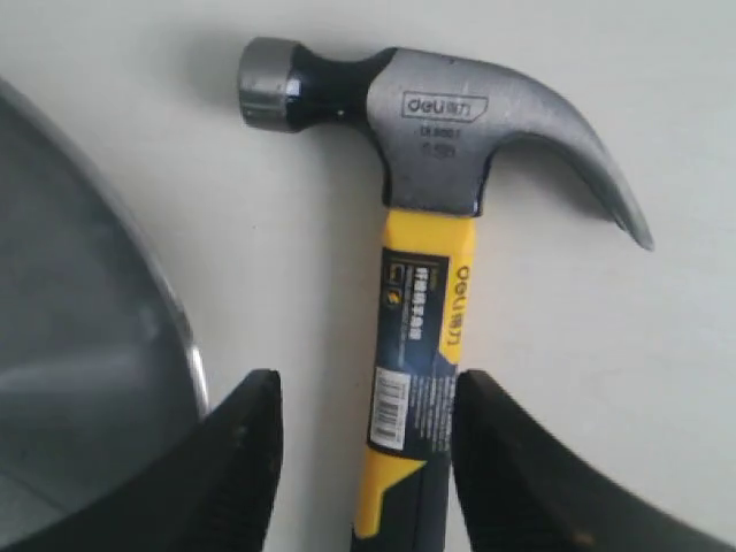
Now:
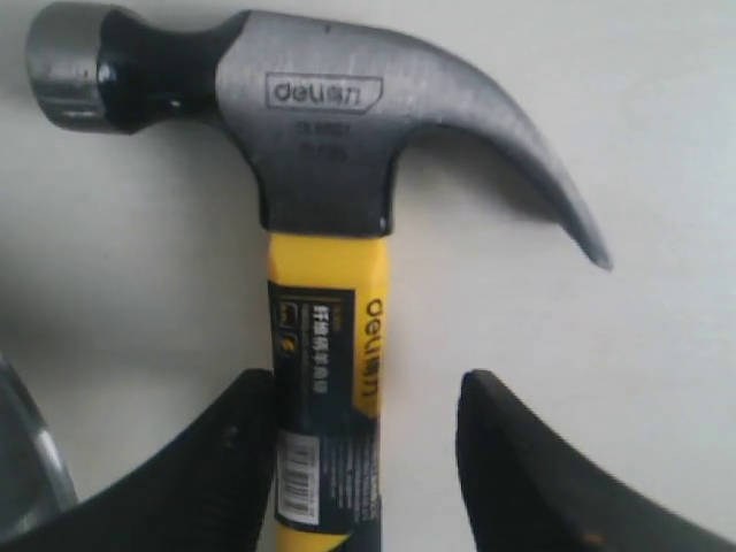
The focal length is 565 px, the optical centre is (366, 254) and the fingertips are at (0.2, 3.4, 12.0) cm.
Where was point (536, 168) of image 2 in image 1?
[596, 168]
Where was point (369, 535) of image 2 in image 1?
[441, 465]
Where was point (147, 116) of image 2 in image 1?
[314, 120]
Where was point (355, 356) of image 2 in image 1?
[445, 310]
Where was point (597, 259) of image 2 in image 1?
[641, 240]
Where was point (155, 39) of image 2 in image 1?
[327, 66]
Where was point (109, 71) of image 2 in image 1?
[294, 86]
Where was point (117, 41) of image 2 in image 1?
[302, 66]
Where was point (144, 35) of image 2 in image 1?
[319, 62]
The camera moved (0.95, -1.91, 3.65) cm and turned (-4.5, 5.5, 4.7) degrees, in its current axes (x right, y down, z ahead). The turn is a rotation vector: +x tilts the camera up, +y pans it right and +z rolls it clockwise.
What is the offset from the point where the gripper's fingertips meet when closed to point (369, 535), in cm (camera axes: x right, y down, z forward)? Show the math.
In image 1: (441, 465)
Lens distortion: small
Without the rotation = (441, 465) rotated by (4.5, -5.5, -4.7) degrees = (400, 410)
Disparity in y = 410 - 535 = -125 px
Pixels from centre = 410 - 254 = 156 px
Depth = (focal length * move down - pixels from centre * move ahead) / disparity = (565 * (-1.91) - 156 * 3.65) / (-125) = (-1079.15 - 569.4) / (-125) = -1648.55 / (-125) = 13.2 cm
Right of the camera = (x - centre x) * depth / focal length = (369 - 366) * 13.2 / 565 = 0.1 cm
Down from the camera = (y - centre y) * depth / focal length = (535 - 254) * 13.2 / 565 = 6.6 cm
From the fingertips = (right, down, depth) - fingertips = (0.1, 6.6, 13.2) - (0.2, 3.4, 12.0) = (-0.1, 3.2, 1.2) cm
Would closing now pinch that exact spot? no
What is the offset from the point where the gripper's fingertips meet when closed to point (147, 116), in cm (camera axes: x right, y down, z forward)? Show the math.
In image 1: (314, 120)
Lens distortion: small
Without the rotation = (314, 120) rotated by (4.5, -5.5, -4.7) degrees = (244, 77)
Disparity in x = 244 - 147 = 97 px
Pixels from centre = 244 - 366 = -122 px
Depth = (focal length * move right - pixels from centre * move ahead) / disparity = (565 * 0.95 - (-122) * 3.65) / 97 = (536.75 - (-445.3)) / 97 = 982.05 / 97 = 10.1 cm
Right of the camera = (x - centre x) * depth / focal length = (147 - 366) * 10.1 / 565 = -3.9 cm
Down from the camera = (y - centre y) * depth / focal length = (116 - 254) * 10.1 / 565 = -2.5 cm
From the fingertips = (right, down, depth) - fingertips = (-3.9, -2.5, 10.1) - (0.2, 3.4, 12.0) = (-4.1, -5.9, -1.9) cm
Would closing now pinch that exact spot? no
